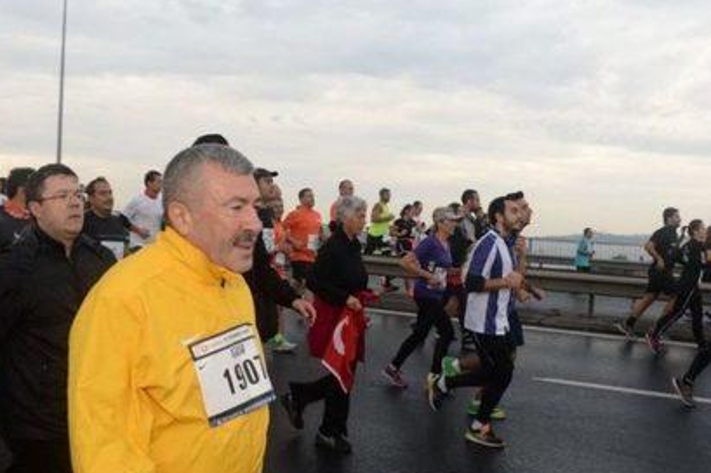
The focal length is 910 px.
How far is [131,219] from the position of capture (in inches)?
420

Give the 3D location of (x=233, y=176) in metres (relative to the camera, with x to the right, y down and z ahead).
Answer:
(-0.30, -0.15, 2.26)

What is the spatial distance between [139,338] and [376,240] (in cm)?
1735

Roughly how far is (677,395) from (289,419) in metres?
3.88

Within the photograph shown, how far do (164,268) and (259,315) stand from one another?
354cm

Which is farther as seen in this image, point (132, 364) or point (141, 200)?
point (141, 200)

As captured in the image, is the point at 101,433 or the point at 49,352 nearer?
the point at 101,433

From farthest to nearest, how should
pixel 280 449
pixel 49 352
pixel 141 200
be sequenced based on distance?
pixel 141 200
pixel 280 449
pixel 49 352

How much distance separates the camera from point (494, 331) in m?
6.80

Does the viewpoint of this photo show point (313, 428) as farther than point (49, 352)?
Yes

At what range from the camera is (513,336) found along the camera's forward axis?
23.2 feet

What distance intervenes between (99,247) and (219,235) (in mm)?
1812

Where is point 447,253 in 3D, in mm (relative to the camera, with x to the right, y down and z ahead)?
(916, 165, 9172)

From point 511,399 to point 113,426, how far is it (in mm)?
6705

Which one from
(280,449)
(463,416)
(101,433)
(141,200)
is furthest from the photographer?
(141,200)

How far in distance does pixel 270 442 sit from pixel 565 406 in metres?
2.91

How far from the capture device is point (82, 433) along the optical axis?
79.0 inches

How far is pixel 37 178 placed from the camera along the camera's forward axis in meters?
3.90

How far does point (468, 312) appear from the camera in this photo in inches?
272

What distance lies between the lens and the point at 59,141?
26.2m

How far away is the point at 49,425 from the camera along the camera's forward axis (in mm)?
3336

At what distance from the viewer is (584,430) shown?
729cm

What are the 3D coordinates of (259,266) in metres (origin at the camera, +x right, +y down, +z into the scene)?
(-0.60, 0.19, 5.69)
